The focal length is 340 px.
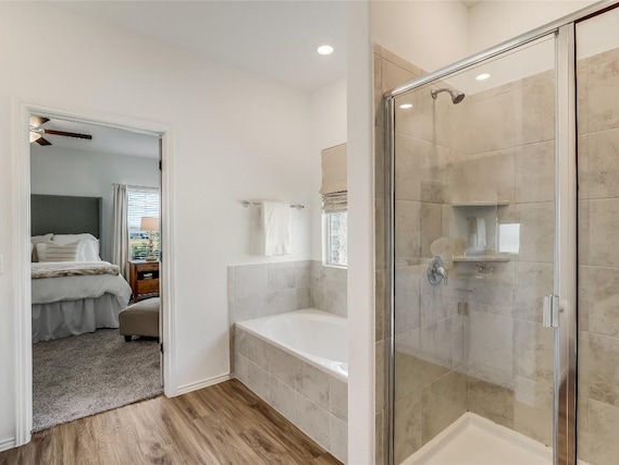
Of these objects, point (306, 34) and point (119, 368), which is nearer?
point (306, 34)

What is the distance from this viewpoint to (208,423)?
2.32 metres

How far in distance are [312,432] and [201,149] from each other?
2.24 metres

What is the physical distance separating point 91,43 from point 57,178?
165 inches

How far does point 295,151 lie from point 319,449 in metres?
2.51

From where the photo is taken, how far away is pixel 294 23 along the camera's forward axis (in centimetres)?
240

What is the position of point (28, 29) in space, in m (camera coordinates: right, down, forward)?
(-1.74, -1.25, 2.13)

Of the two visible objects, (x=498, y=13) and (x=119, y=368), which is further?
(x=119, y=368)

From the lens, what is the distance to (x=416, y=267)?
5.62 feet

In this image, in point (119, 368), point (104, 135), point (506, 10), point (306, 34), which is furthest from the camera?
point (104, 135)

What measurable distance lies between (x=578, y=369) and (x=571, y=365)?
11 cm

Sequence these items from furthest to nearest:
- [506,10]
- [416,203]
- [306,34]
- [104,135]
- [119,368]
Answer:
[104,135] → [119,368] → [306,34] → [506,10] → [416,203]

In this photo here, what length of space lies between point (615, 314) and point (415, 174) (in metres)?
1.05

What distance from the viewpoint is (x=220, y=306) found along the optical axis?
2939 mm

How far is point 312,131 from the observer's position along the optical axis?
3482 millimetres

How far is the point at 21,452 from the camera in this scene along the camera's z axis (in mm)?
2013

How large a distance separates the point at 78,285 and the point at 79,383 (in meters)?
1.72

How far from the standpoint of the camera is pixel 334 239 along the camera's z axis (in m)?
3.37

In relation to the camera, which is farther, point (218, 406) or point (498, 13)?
point (218, 406)

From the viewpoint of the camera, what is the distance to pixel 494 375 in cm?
193

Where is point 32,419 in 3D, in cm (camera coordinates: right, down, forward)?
(-178, 120, 221)

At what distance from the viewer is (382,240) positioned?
156 centimetres

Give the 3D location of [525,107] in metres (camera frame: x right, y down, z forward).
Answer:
(1.06, -0.61, 1.68)
